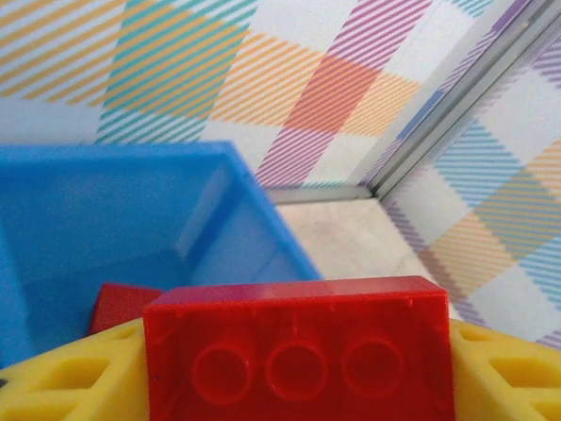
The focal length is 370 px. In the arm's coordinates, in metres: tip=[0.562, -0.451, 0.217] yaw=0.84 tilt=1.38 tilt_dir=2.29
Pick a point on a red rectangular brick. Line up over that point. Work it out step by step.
Red rectangular brick: at (298, 349)
Spot straight below the gripper: (299, 339)
Offset right in the image: about -0.008 m
Offset up in the image: about -0.011 m
Image right, in the arm's axes = (cos(yaw), sin(yaw)) = (cos(0.84), sin(0.84)) = (0.667, 0.745)
Image up, in the arm's axes = (-sin(yaw), cos(yaw)) = (-0.745, 0.667)
Move = offset right * image right + offset up * image up = -0.008 * (0.667, 0.745) + (-0.011) * (-0.745, 0.667) = (0.003, -0.013) m
Target = tip + move = (0.562, -0.451) + (0.003, -0.013) = (0.565, -0.464) m
Length of the move = sqrt(0.003^2 + (-0.013)^2) = 0.013 m
Already lined up (within 0.02 m)? 0.013 < 0.02, so yes
